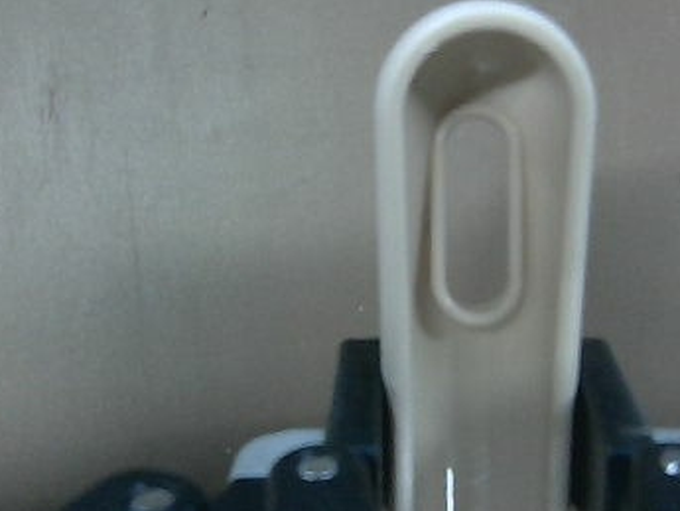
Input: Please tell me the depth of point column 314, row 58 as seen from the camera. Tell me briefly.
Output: 9 in, roughly.
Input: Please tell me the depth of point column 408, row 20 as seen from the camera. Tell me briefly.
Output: 9 in, roughly.
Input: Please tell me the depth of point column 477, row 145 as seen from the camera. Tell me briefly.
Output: 9 in, roughly.
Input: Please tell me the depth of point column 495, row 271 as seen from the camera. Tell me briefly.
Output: 9 in, roughly.
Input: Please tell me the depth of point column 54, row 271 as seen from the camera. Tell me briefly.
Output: 9 in, roughly.
